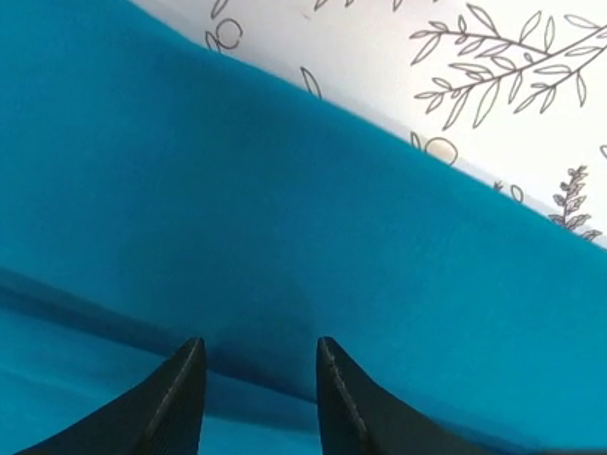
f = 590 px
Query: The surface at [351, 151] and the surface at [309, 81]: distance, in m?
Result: roughly 0.018 m
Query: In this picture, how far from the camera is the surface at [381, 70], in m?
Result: Approximately 0.136 m.
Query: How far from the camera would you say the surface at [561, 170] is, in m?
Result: It's 0.146 m away.
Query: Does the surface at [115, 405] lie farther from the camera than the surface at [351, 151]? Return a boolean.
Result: False
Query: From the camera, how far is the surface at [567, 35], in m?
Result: Its depth is about 0.134 m.
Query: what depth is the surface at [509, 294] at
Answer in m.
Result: Estimated at 0.153 m.
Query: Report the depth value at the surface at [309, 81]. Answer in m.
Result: Around 0.136 m.
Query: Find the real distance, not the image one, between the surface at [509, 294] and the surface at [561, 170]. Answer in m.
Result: Best guess: 0.033 m.
